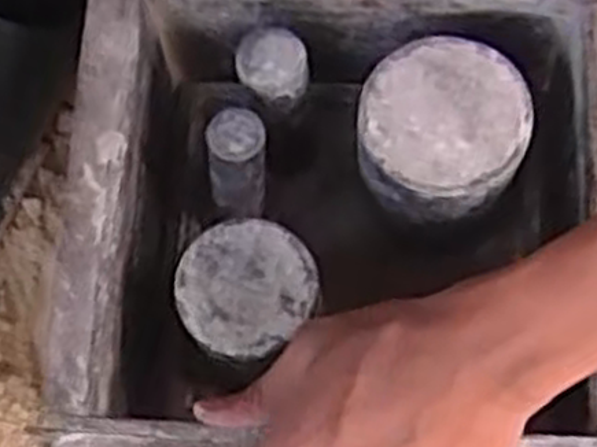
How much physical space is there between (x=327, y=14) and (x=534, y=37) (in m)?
0.10

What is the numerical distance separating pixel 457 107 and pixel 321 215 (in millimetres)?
118

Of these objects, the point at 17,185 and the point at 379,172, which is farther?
the point at 17,185

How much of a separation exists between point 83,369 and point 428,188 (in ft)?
0.53

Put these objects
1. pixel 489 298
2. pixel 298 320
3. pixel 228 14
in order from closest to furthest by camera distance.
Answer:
pixel 489 298
pixel 298 320
pixel 228 14

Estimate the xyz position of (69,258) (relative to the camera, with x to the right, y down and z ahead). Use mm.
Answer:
(-97, 15, 442)

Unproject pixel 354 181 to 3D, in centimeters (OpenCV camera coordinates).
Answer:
(2.9, -2.2, 54.8)

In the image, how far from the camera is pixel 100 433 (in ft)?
1.38

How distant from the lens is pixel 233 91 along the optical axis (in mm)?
555

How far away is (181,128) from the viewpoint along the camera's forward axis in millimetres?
563

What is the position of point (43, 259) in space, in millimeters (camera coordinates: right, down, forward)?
(-136, 19, 561)

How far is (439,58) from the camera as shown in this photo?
46.1 cm

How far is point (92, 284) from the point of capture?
439 mm

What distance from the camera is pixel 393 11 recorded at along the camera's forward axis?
0.50 m

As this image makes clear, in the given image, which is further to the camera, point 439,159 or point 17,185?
point 17,185

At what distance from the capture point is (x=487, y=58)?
18.17 inches

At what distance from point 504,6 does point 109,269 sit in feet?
0.72

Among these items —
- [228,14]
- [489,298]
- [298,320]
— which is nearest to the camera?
[489,298]

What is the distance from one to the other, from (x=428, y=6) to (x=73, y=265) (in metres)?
0.20

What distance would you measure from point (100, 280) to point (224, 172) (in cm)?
7.5

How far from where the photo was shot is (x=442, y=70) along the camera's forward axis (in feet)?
1.51

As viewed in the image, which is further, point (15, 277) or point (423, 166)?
point (15, 277)

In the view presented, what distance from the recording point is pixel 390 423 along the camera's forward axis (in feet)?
1.23
